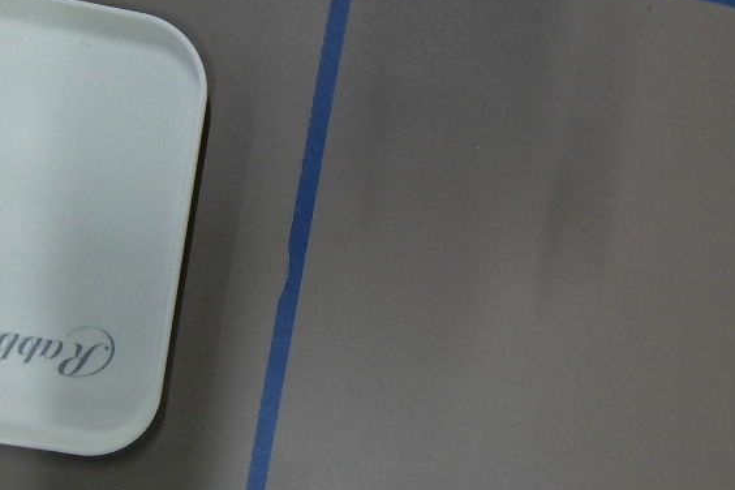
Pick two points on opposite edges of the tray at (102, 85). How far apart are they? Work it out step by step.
True size ≈ 22.7 cm
Edge pixels: (103, 7), (103, 452)
Apparent size = 452 - 7 = 445 px
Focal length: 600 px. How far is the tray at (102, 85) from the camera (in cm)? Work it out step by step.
Depth = focal length * true size / apparent size = 600 * 22.7 / 445 = 30.6 cm
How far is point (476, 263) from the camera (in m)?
0.330
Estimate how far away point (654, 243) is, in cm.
33.7
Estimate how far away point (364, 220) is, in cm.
32.3
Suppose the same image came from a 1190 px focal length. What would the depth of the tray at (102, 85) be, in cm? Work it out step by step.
Depth = focal length * true size / apparent size = 1190 * 22.7 / 445 = 60.7 cm
